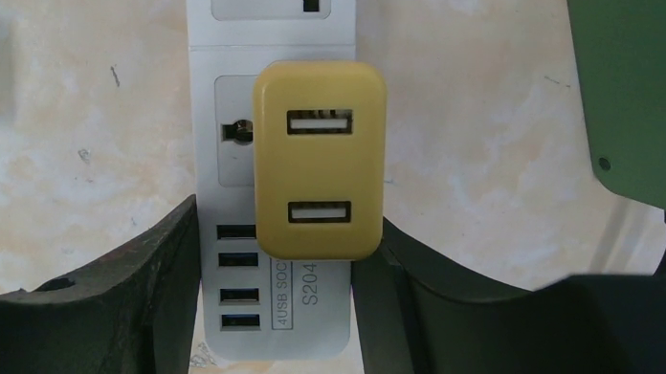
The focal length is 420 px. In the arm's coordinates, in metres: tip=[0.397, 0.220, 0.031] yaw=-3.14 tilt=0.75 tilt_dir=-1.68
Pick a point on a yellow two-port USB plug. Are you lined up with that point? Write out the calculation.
Yellow two-port USB plug: at (319, 160)
Spot straight below the gripper: (281, 204)
Offset right in the image ≈ 0.002 m
Offset up in the image ≈ 0.026 m
Image right, in the arm's axes = (cos(yaw), sin(yaw)) = (cos(-3.14), sin(-3.14)) = (-1.000, -0.002)
Image up, in the arm's axes = (-sin(yaw), cos(yaw)) = (0.002, -1.000)
Move = offset right × image right + offset up × image up = 0.002 × (-1.000, -0.002) + 0.026 × (0.002, -1.000) = (-0.002, -0.026) m
Goal = tip + move = (0.397, 0.220) + (-0.002, -0.026) = (0.395, 0.194) m
Distance to move = √((-0.002)² + (-0.026)²) = 0.026 m
Lined up (within 0.02 m)? 0.026 ≥ 0.02, so no
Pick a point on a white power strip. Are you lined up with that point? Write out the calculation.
White power strip: at (270, 11)
Spot straight below the gripper: (281, 204)
Offset right in the image ≈ -0.006 m
Offset up in the image ≈ 0.062 m
Image right, in the arm's axes = (cos(yaw), sin(yaw)) = (cos(-3.14), sin(-3.14)) = (-1.000, -0.002)
Image up, in the arm's axes = (-sin(yaw), cos(yaw)) = (0.002, -1.000)
Move = offset right × image right + offset up × image up = -0.006 × (-1.000, -0.002) + 0.062 × (0.002, -1.000) = (0.006, -0.062) m
Goal = tip + move = (0.397, 0.220) + (0.006, -0.062) = (0.403, 0.158) m
Distance to move = √(0.006² + (-0.062)²) = 0.062 m
Lined up (within 0.02 m)? 0.062 ≥ 0.02, so no
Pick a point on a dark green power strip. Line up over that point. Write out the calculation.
Dark green power strip: at (632, 39)
Spot straight below the gripper: (281, 204)
Offset right in the image ≈ 0.115 m
Offset up in the image ≈ 0.059 m
Image right, in the arm's axes = (cos(yaw), sin(yaw)) = (cos(-3.14), sin(-3.14)) = (-1.000, -0.002)
Image up, in the arm's axes = (-sin(yaw), cos(yaw)) = (0.002, -1.000)
Move = offset right × image right + offset up × image up = 0.115 × (-1.000, -0.002) + 0.059 × (0.002, -1.000) = (-0.115, -0.059) m
Goal = tip + move = (0.397, 0.220) + (-0.115, -0.059) = (0.282, 0.161) m
Distance to move = √((-0.115)² + (-0.059)²) = 0.129 m
Lined up before the move (within 0.02 m)? 0.129 ≥ 0.02, so no
